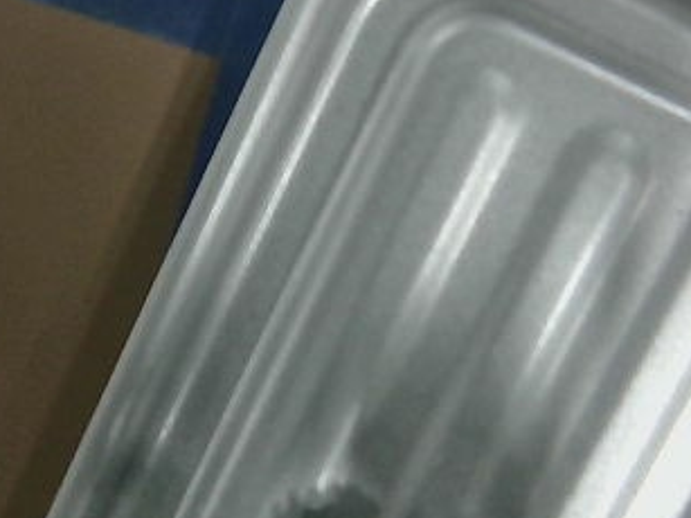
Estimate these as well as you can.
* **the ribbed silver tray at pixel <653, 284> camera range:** 6 inches.
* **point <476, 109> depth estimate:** 6 inches.
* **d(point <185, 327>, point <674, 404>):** 3 inches.
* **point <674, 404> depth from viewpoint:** 6 inches.
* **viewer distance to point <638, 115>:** 6 inches.
